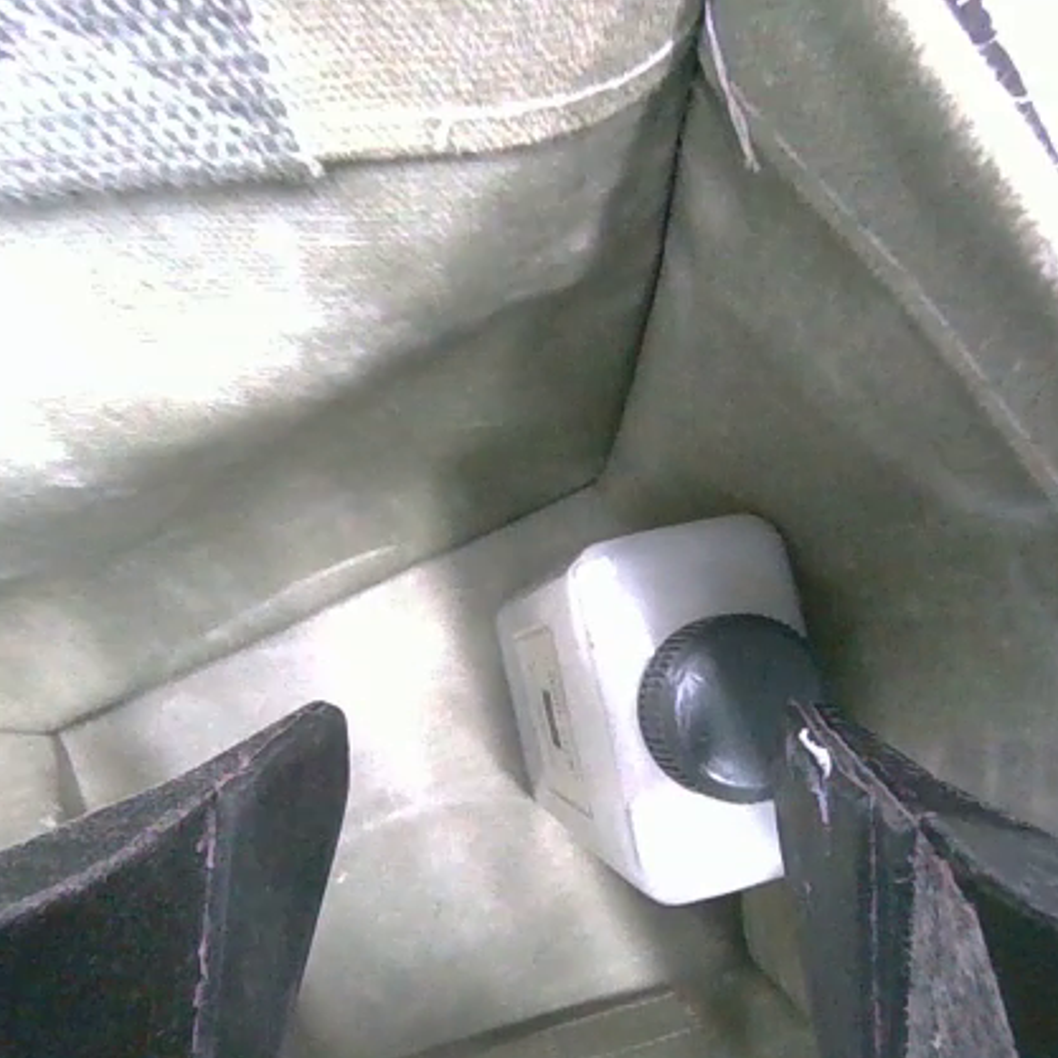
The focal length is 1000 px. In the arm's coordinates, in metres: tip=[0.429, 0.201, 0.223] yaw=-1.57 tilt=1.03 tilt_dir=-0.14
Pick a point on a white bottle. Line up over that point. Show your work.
White bottle: pixel (610, 663)
Where the gripper would land: (448, 732)
Error right in the image ≈ 0.018 m
Error up in the image ≈ 0.012 m
Image right, in the arm's axes = (cos(yaw), sin(yaw)) = (cos(-1.57), sin(-1.57)) = (0.001, -1.000)
Image up, in the arm's axes = (-sin(yaw), cos(yaw)) = (1.000, 0.001)
Move = error right × image right + error up × image up = 0.018 × (0.001, -1.000) + 0.012 × (1.000, 0.001) = (0.012, -0.018) m
Target = tip + move = (0.429, 0.201) + (0.012, -0.018) = (0.441, 0.183) m
Length of the move = √(0.012² + (-0.018)²) = 0.022 m
Lined up before moving (within 0.02 m)? 0.022 ≥ 0.02, so no
